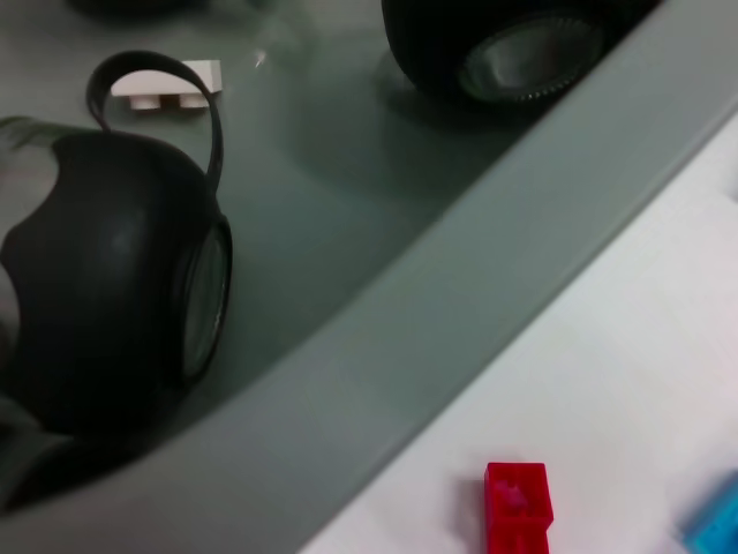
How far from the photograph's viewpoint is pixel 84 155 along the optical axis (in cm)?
15.3

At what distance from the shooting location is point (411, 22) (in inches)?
7.38

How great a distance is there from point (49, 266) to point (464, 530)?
0.421 ft

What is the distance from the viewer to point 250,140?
0.756ft

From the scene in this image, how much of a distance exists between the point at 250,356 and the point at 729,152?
0.166 meters

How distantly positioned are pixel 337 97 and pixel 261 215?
48mm

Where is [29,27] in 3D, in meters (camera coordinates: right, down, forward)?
(-0.114, -0.088, 0.244)

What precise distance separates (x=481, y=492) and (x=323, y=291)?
7.4 centimetres

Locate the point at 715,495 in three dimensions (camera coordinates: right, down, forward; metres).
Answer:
(0.099, 0.060, 0.198)

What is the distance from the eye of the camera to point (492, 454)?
202mm

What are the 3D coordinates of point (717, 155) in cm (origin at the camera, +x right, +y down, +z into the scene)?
(11.5, -4.1, 22.9)

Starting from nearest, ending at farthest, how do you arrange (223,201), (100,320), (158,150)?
(100,320), (158,150), (223,201)

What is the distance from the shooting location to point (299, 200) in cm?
22.4

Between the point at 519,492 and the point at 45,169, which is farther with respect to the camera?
the point at 519,492

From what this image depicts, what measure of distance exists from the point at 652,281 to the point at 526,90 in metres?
0.070

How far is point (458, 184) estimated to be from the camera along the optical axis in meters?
0.224

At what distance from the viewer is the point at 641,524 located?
0.643ft

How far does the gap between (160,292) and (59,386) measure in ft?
0.090

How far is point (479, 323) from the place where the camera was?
0.051 m

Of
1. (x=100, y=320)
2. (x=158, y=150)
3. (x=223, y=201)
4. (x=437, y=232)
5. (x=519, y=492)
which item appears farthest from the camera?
(x=223, y=201)

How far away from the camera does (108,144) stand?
0.157m

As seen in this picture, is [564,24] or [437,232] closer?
[437,232]
